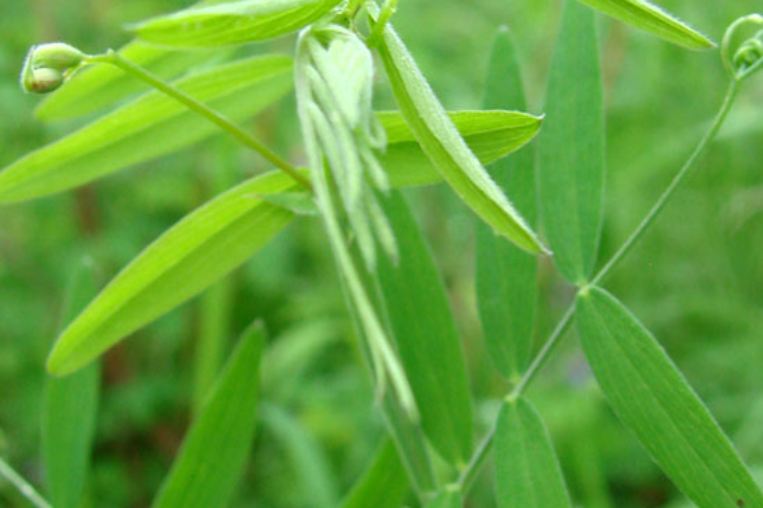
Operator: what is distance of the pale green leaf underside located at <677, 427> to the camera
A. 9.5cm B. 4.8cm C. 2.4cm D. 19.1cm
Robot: D
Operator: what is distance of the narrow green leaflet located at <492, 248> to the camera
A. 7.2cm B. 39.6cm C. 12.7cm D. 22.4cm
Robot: D
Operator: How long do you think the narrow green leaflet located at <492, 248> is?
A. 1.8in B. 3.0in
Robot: A
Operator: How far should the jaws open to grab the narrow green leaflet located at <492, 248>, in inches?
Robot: 0.3in
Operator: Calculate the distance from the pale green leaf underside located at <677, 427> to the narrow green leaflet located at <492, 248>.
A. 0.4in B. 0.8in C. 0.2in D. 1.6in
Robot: D
